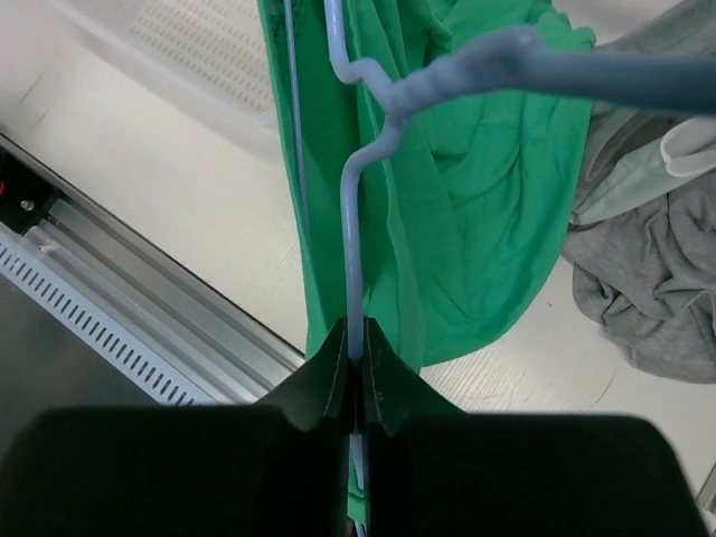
**Question:** From the camera's viewpoint, is the point at (236, 243) closer in than the point at (553, 110)?
**Answer:** no

**Question:** How much farther away does the point at (180, 366) sit than the point at (595, 171)? Tell me briefly.
**Answer:** 0.087 m more distance.

**Question:** Which one's further back, the point at (581, 190) or the point at (46, 169)? Answer in a sentence.
**Answer:** The point at (46, 169) lies farther out.

**Question:** If I'm looking through this camera, how far away is the point at (549, 224)? Tell me briefly.
**Answer:** Approximately 0.398 m.

**Question:** how far is the point at (549, 224) from the point at (553, 110) in real life
Tell me briefly.
**Answer:** approx 0.099 m

